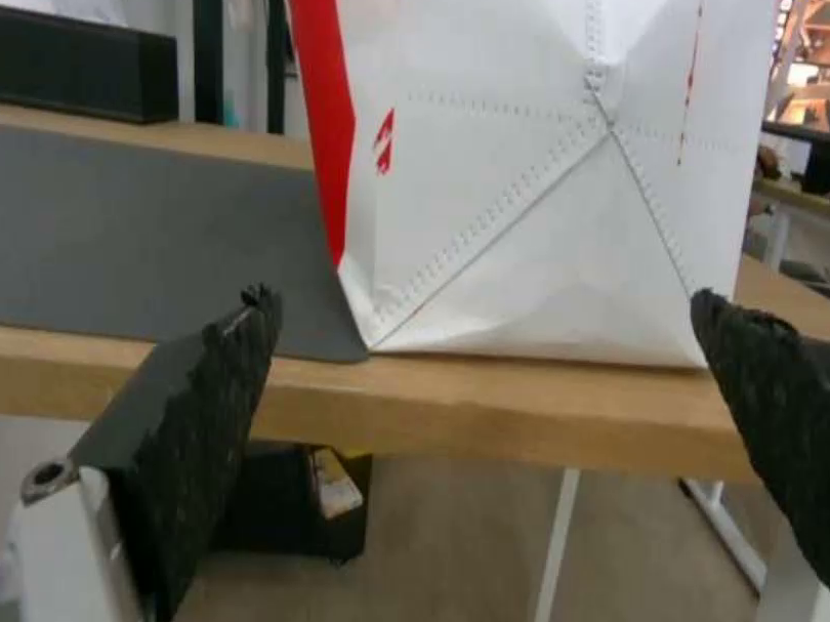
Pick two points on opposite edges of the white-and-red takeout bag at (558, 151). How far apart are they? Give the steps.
Actual size ≈ 22.5 cm
Opposite edges: (314, 151), (754, 151)
Size in the image = 754 - 314 = 440 px
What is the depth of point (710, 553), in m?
1.424
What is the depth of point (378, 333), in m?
0.241
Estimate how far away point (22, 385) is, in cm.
21.1
